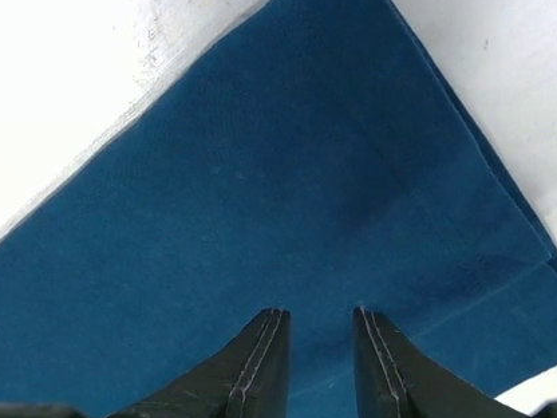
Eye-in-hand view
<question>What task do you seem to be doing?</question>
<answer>I seem to be handling or folding a piece of fabric.</answer>
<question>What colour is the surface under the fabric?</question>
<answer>The surface is white.</answer>
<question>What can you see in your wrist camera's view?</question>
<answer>A folded blue cloth lies on a white, slightly marked surface, with my two dark gripper fingers reaching in from the bottom edge.</answer>
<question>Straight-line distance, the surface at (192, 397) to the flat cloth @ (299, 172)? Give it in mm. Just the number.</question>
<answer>99</answer>
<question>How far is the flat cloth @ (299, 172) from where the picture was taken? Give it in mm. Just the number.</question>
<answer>170</answer>
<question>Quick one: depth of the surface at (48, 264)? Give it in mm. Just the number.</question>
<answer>183</answer>
